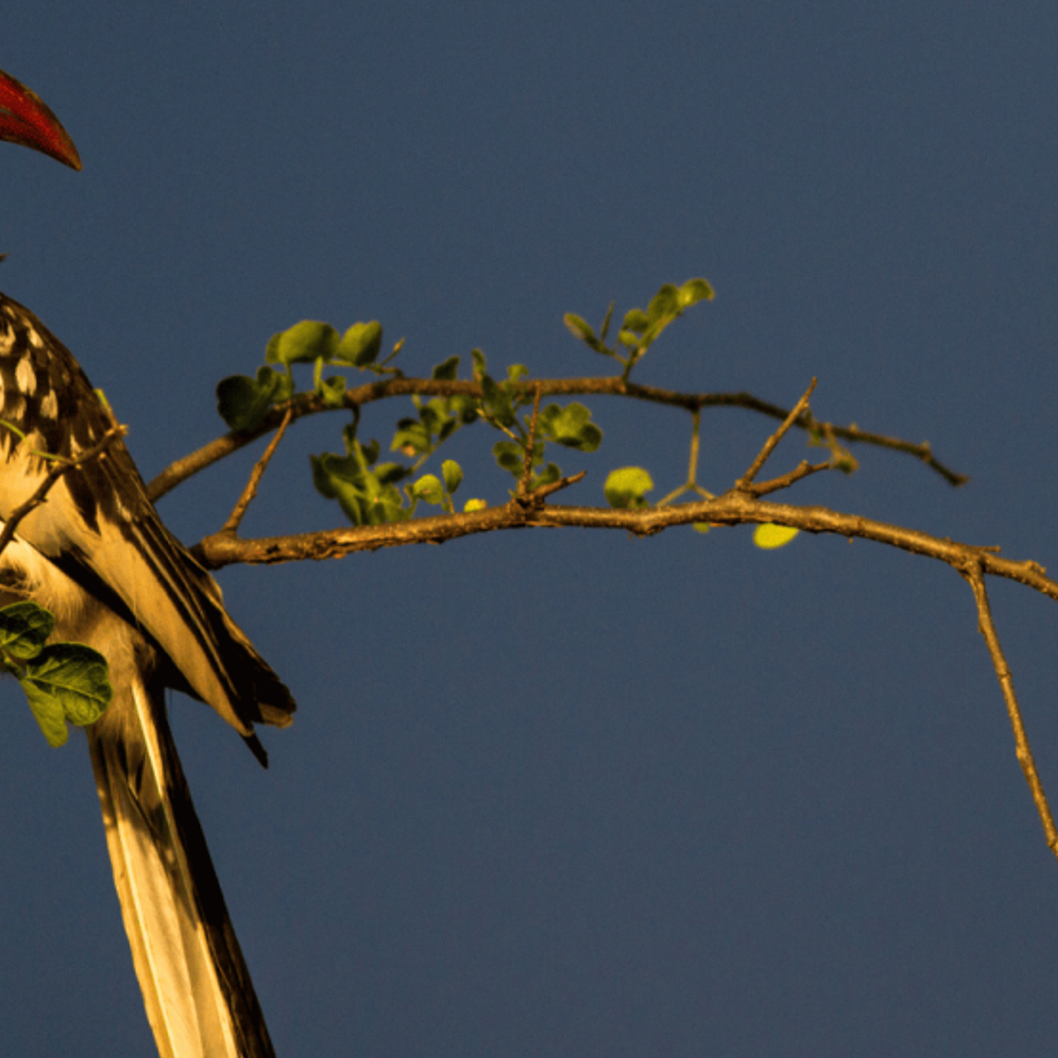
How wide do my fingers need to spread to hold the green leaf at (x=67, y=688)?
[1] 0.027 meters [2] 0.055 meters [3] 0.013 meters
Answer: 1
How far away does the branch at (x=734, y=514) sit from the point where this was shot?
[1] 0.665 meters [2] 0.312 meters
Answer: 1
